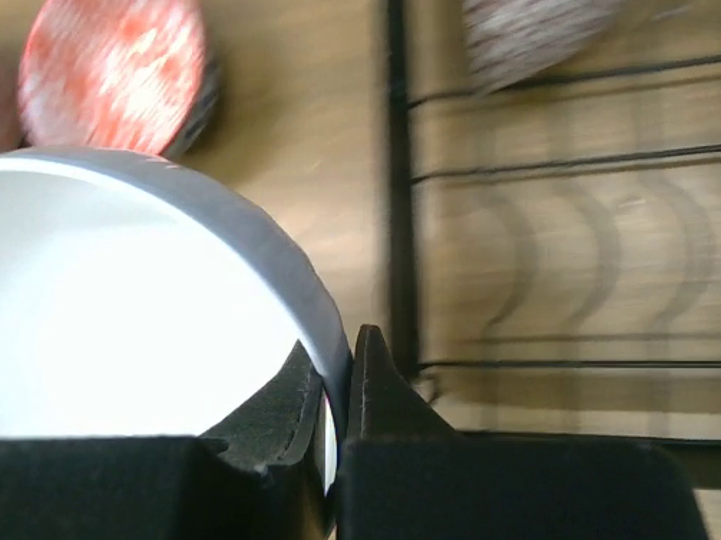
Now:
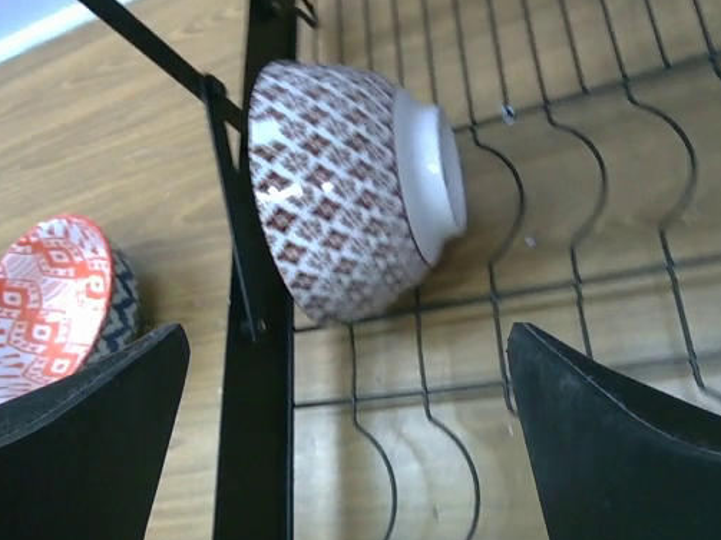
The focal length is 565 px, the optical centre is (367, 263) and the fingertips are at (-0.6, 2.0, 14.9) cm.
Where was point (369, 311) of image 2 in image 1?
[525, 76]
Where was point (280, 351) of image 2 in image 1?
[405, 121]
